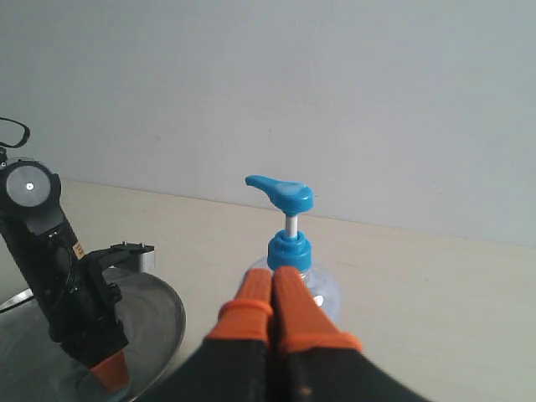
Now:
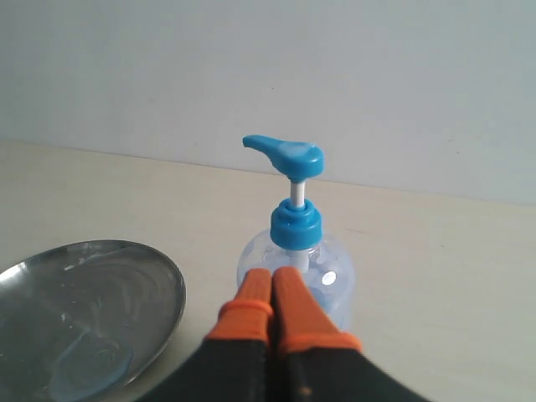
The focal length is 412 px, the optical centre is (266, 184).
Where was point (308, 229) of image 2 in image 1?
[300, 256]
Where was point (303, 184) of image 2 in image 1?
[296, 218]
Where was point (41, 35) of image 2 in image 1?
[57, 77]
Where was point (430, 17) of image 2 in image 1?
[412, 72]
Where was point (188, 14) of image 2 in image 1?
[195, 63]
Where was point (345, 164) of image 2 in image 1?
[337, 201]
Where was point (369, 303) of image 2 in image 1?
[357, 332]
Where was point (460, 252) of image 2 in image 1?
[442, 286]
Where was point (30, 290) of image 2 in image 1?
[38, 314]
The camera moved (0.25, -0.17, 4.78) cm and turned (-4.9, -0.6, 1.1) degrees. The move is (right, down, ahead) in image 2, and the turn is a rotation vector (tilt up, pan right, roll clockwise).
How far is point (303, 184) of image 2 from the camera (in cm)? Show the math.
In image 1: (296, 218)
Lens distortion: small
Corrected for the turn = (296, 218) rotated by (4.9, 0.6, -1.1) degrees = (301, 182)
Parallax in x = 301 − 303 = -2 px, too small to triangulate
Estimated depth ≈ 26.4 cm
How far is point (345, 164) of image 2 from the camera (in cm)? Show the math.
In image 1: (337, 201)
Lens distortion: small
Corrected for the turn = (337, 201) rotated by (4.9, 0.6, -1.1) degrees = (341, 164)
Parallax in x = 341 − 345 = -4 px, too small to triangulate
Estimated depth ≈ 71.8 cm
